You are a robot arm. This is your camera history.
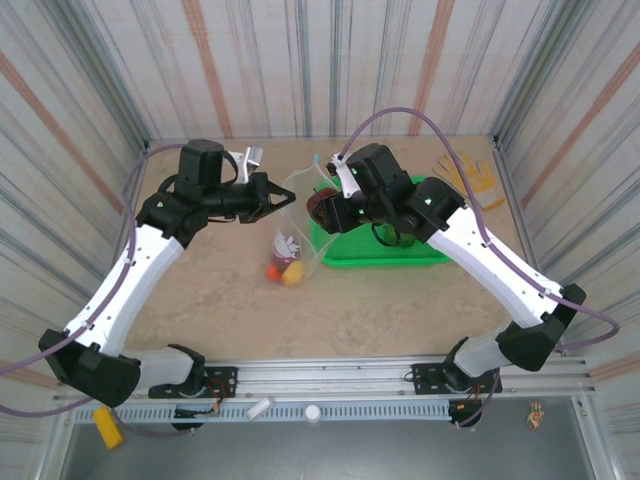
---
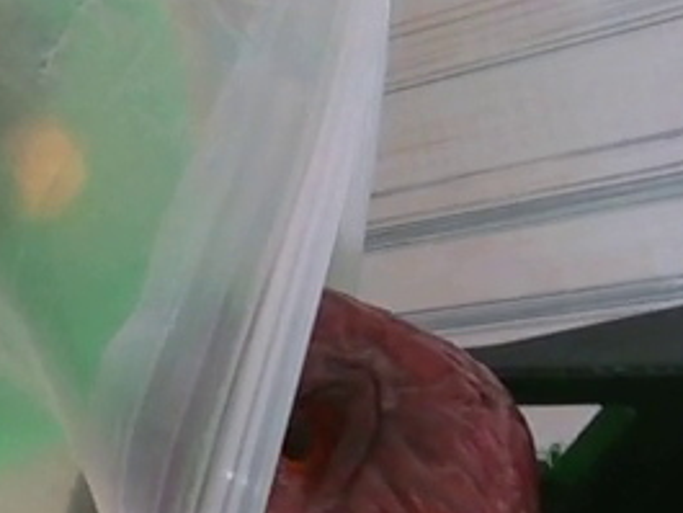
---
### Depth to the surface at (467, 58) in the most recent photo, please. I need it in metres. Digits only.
0.762

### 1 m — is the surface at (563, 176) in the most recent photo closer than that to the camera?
Yep.

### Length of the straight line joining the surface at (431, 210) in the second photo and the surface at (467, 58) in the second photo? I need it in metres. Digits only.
0.113

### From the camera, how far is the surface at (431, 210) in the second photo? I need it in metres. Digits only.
0.785

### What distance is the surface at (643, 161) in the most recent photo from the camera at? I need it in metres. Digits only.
0.728

